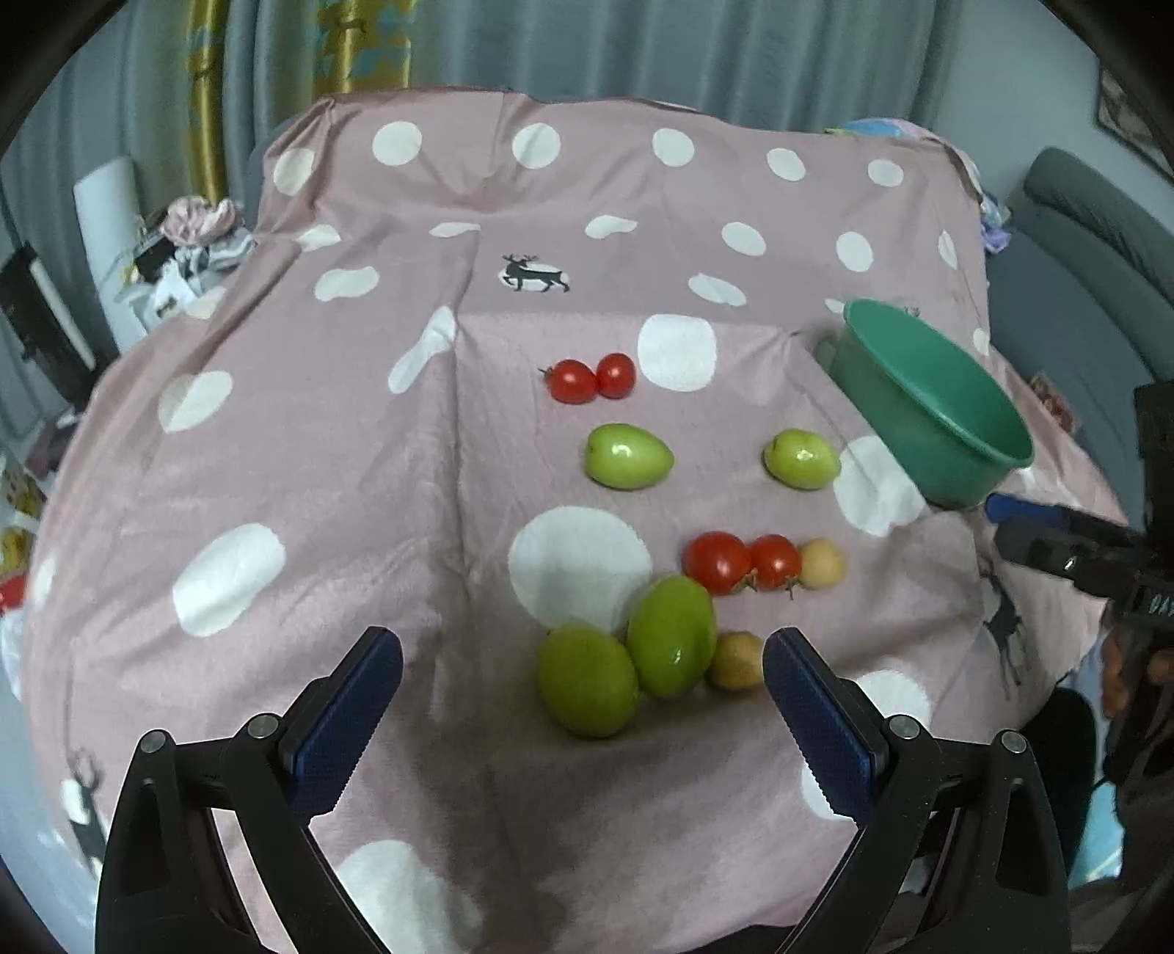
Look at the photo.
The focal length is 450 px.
Which direction word would mislead someone about where the green fruit at column 621, row 459 is relative to the green apple at column 800, row 459, left or right?
Options: left | right
right
If I push the pink spotted cloth at column 336, row 448 from its left side, will it move away from the centre or toward the centre of the photo?
Options: away from the centre | toward the centre
toward the centre
Imagine arms parked at each side of the frame. Which arm, left or right, would need to stretch less to reach the pink spotted cloth at column 336, row 448?
Options: left | right
left
If this photo were flipped top-to-bottom, would the green fruit at column 621, row 459 appear to the left or right of the green apple at column 800, row 459?
Options: right | left
left
